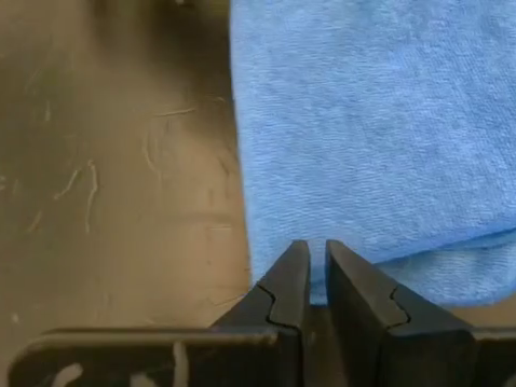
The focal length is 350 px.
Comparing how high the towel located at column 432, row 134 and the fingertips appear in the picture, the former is higher.
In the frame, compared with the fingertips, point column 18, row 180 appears higher.
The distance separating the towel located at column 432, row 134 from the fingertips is 0.073 m.
